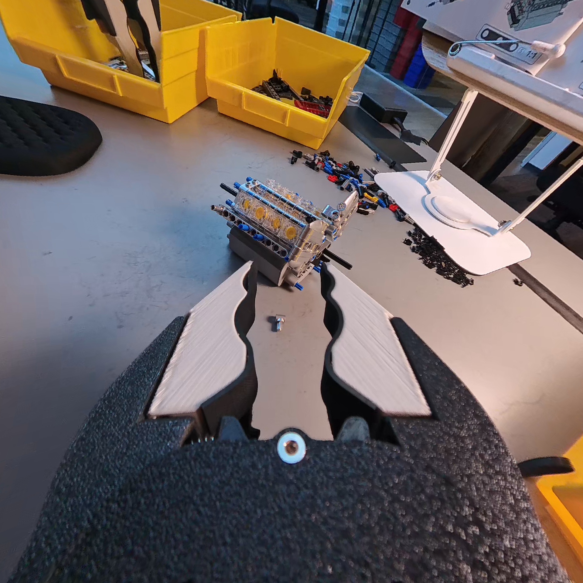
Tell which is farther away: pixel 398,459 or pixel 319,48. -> Pixel 319,48.
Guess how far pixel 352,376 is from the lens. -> Estimated at 7.2 cm.
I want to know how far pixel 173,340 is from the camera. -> Roughly 8.3 cm from the viewpoint.
